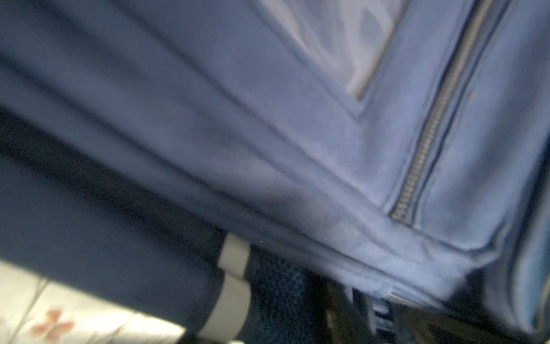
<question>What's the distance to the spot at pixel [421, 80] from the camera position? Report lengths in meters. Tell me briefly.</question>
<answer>The estimated depth of the spot at pixel [421, 80] from the camera is 0.076 m.</answer>
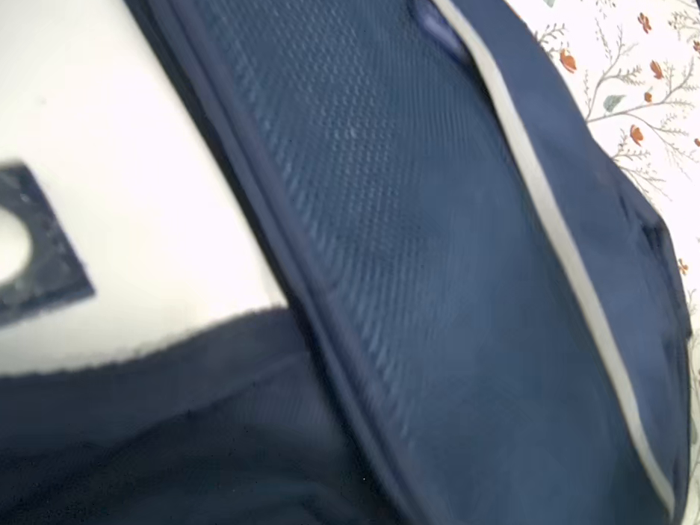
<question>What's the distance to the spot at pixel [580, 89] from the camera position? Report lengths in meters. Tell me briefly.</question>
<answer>The estimated depth of the spot at pixel [580, 89] from the camera is 0.343 m.</answer>
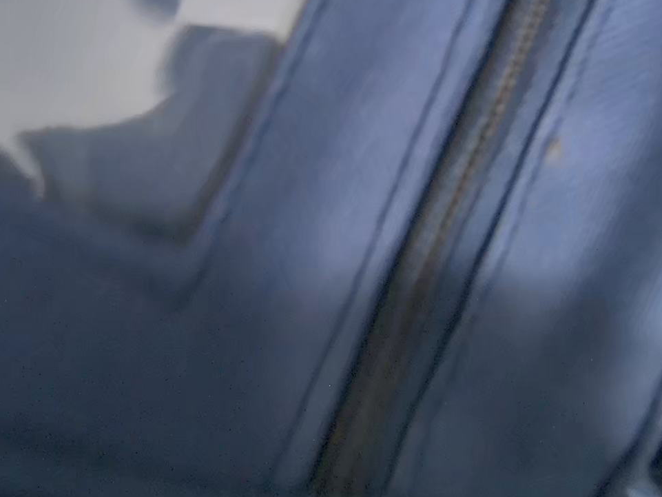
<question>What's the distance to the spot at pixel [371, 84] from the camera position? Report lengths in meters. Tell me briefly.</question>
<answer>The estimated depth of the spot at pixel [371, 84] from the camera is 0.075 m.</answer>
